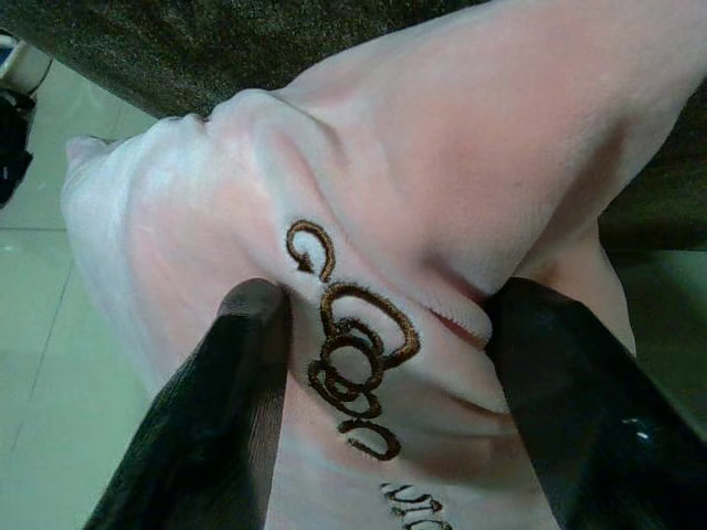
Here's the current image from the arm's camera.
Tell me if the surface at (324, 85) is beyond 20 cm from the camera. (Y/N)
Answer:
N
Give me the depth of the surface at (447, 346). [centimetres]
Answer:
about 9 cm
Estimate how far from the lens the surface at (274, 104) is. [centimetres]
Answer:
about 10 cm
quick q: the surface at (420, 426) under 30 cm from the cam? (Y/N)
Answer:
Y
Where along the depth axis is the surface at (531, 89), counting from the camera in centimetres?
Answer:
about 7 cm
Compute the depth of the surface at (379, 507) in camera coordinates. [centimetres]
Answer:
about 13 cm
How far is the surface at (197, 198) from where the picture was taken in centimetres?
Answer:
about 11 cm
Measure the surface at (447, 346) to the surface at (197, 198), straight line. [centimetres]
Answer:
about 7 cm
